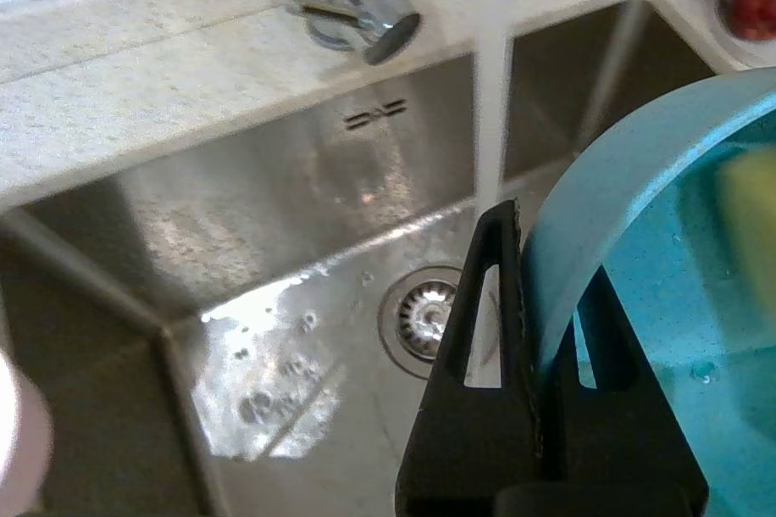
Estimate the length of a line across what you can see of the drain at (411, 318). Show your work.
Physical size ≈ 10.2 cm
Edges: (397, 364), (428, 267)
Size in the image = √((428 - 397)² + (364 - 267)²) = 102 px
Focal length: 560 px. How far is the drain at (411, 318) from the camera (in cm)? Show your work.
Depth = focal length · physical size / size in the image = 560 · 10.2 / 102 = 56.0 cm
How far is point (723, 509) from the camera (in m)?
0.15
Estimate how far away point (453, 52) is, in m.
0.43
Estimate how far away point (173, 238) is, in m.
0.42
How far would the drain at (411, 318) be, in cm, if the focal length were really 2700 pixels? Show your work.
Depth = focal length · physical size / size in the image = 2700 · 10.2 / 102 = 270.0 cm
